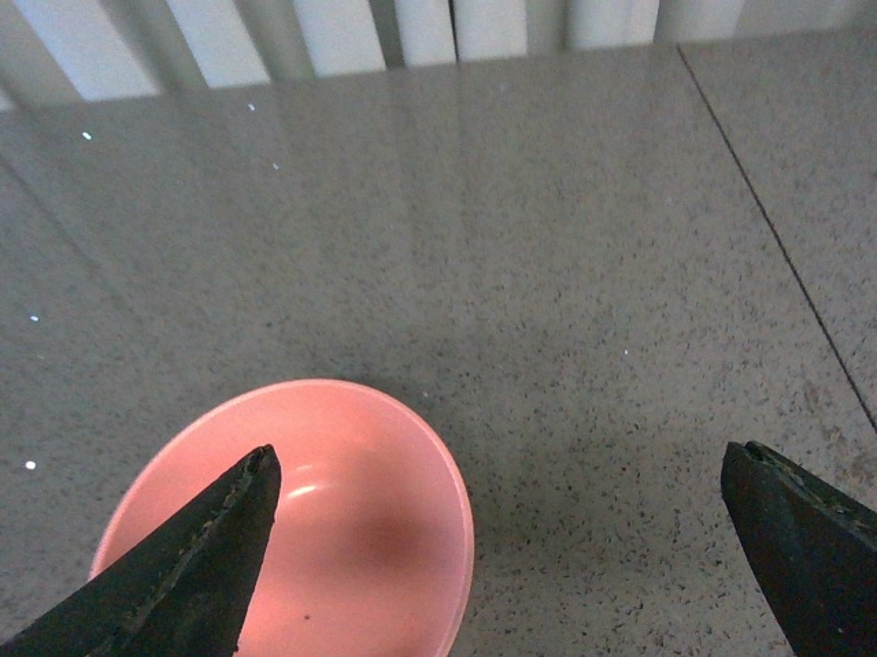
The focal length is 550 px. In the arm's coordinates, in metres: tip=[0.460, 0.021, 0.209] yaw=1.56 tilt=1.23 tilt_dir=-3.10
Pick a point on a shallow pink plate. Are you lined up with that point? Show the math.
Shallow pink plate: at (366, 575)
Spot straight below the gripper: (507, 637)
Offset right in the image ≈ -0.060 m
Offset up in the image ≈ 0.025 m
Image right, in the arm's axes = (cos(yaw), sin(yaw)) = (cos(1.56), sin(1.56)) = (0.011, 1.000)
Image up, in the arm's axes = (-sin(yaw), cos(yaw)) = (-1.000, 0.011)
Move = offset right × image right + offset up × image up = -0.060 × (0.011, 1.000) + 0.025 × (-1.000, 0.011) = (-0.026, -0.060) m
New position = tip + move = (0.460, 0.021) + (-0.026, -0.060) = (0.434, -0.039) m
Distance to move = √((-0.026)² + (-0.060)²) = 0.065 m
Lined up (within 0.02 m)? 0.065 ≥ 0.02, so no
